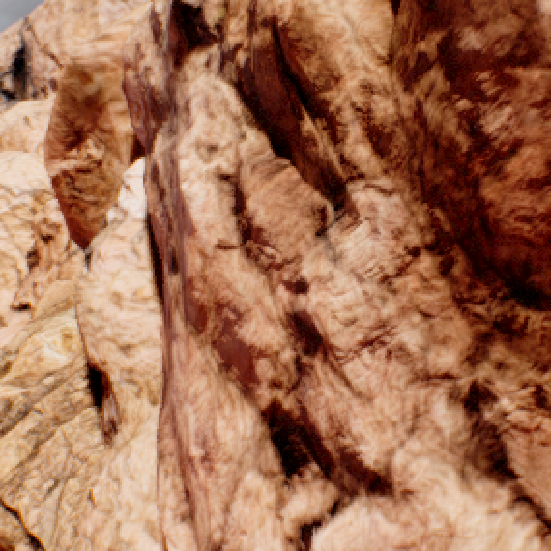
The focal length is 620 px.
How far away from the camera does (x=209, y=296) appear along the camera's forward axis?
4.27 meters

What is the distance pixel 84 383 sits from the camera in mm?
8231

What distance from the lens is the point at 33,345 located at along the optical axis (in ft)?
28.5

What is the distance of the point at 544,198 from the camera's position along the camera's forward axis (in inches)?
90.9

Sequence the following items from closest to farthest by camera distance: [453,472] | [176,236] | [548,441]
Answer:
[548,441] → [453,472] → [176,236]

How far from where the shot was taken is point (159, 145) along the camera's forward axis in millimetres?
6118

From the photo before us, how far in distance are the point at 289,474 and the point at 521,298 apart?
5.91 ft

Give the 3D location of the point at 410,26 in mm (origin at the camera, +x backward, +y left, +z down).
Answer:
(-2910, -678, -1253)

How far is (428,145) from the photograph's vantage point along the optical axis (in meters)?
2.72

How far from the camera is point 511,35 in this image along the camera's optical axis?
225 cm

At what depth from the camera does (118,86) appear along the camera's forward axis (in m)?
9.02

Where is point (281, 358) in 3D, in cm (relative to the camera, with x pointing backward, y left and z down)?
(-373, -5, 46)

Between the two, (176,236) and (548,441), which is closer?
(548,441)

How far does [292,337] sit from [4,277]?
1726 inches

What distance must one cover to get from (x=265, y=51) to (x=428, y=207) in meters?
1.75

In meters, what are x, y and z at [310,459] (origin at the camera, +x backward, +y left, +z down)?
(-3.68, -0.22, 1.02)

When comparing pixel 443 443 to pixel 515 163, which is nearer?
pixel 515 163

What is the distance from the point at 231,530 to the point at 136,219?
4.30 m

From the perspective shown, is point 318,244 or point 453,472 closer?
point 453,472

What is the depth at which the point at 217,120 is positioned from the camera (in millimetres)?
4602

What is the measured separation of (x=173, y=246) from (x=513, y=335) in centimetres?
335

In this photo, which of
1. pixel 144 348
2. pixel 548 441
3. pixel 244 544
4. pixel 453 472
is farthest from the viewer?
pixel 144 348

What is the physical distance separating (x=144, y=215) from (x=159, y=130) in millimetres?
1334
